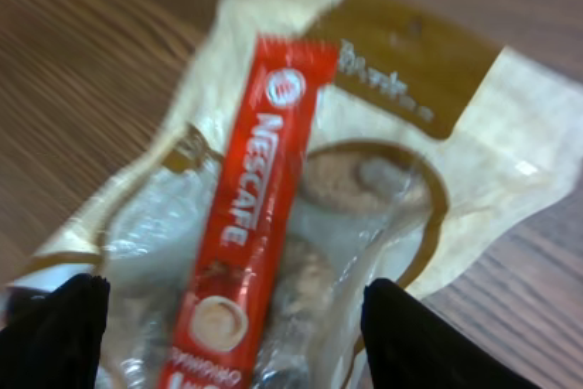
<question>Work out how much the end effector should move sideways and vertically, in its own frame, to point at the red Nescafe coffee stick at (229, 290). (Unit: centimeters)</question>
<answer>left: 0.2; down: 4.1</answer>
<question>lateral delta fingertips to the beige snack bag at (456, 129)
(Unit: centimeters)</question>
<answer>right: 7.9</answer>
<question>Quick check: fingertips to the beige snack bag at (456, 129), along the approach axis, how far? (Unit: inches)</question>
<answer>3.2</answer>
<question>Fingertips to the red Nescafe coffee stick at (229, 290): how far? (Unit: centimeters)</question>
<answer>6.1</answer>
